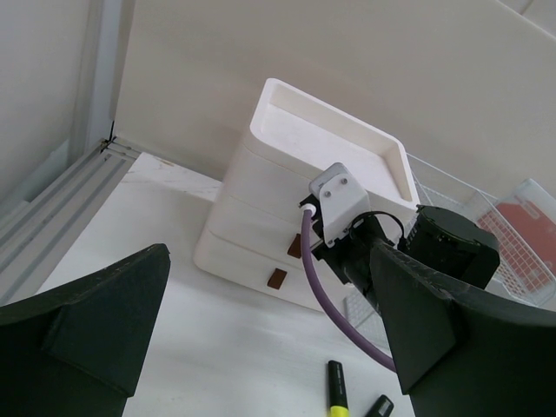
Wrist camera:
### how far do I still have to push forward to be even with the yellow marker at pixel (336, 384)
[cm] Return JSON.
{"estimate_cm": 3.4}

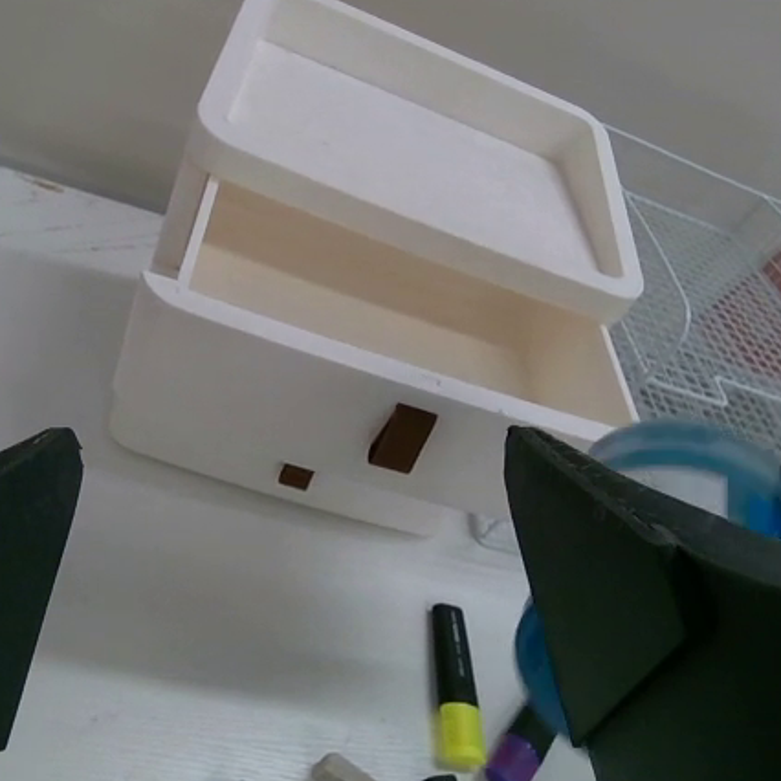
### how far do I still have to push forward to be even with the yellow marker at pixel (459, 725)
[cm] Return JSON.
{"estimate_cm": 2.4}

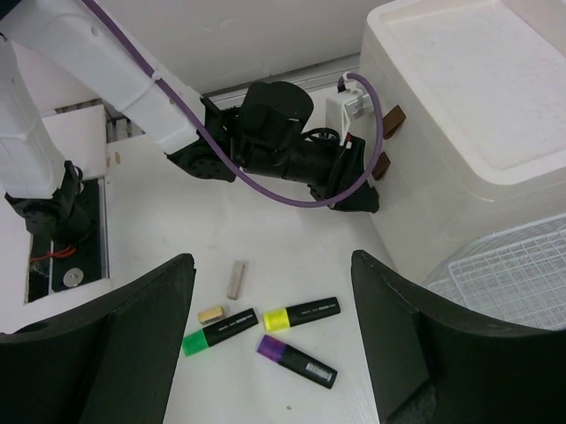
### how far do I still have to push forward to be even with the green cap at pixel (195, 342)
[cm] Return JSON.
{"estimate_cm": 8.5}

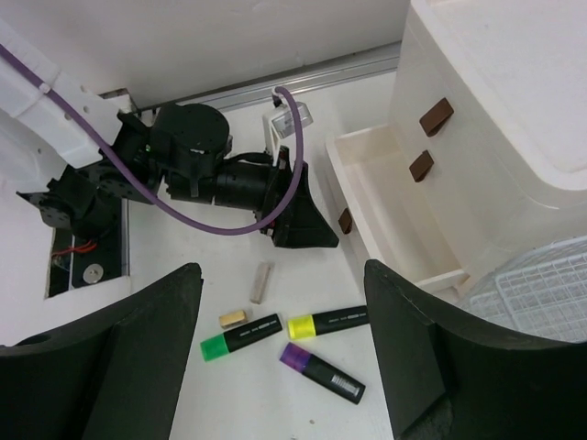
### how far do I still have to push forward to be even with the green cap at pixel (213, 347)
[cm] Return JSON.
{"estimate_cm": 8.9}

